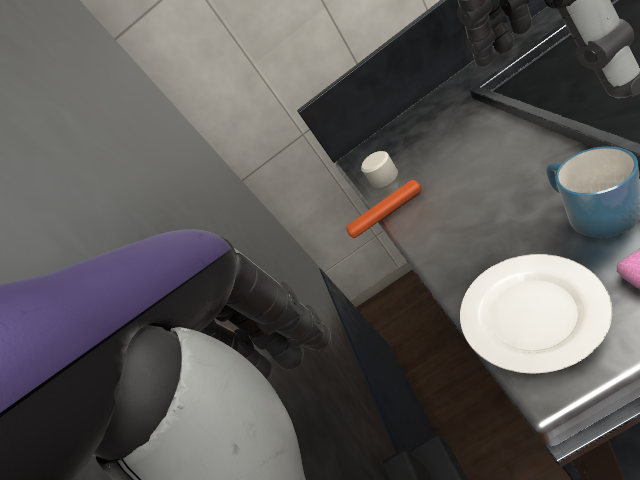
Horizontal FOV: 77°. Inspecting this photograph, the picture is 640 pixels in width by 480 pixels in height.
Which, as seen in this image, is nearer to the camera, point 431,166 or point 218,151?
point 431,166

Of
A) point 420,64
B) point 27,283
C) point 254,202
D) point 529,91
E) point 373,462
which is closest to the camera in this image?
point 27,283

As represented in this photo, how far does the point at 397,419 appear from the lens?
3.430 ft

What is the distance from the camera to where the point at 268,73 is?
4.535ft

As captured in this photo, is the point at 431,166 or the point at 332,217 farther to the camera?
the point at 332,217

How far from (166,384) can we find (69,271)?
45mm

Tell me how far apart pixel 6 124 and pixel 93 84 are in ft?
0.990

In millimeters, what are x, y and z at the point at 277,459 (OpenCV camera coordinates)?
(-14, 71, 130)

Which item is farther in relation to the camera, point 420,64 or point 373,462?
point 420,64

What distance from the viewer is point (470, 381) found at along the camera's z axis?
1.489m

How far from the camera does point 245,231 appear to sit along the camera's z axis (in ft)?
2.953

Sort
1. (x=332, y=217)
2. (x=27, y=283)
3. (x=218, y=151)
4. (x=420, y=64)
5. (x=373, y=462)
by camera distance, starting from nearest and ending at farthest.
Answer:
(x=27, y=283) < (x=373, y=462) < (x=420, y=64) < (x=218, y=151) < (x=332, y=217)

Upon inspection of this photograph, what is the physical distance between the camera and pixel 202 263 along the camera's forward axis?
0.171m

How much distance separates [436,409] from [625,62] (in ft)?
4.591

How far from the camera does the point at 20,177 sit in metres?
0.369

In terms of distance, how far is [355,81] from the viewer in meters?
1.033

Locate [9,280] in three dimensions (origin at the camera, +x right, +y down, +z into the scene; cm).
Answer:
(-22.5, 2.9, 29.2)

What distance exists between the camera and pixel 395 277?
6.604 ft

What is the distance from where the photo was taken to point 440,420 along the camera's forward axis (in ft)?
4.779

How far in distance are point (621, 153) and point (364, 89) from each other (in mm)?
655

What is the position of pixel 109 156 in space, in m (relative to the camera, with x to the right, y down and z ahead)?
(-0.287, -0.114, 0.550)

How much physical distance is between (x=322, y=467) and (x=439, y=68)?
978 millimetres

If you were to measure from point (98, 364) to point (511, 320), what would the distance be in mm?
551
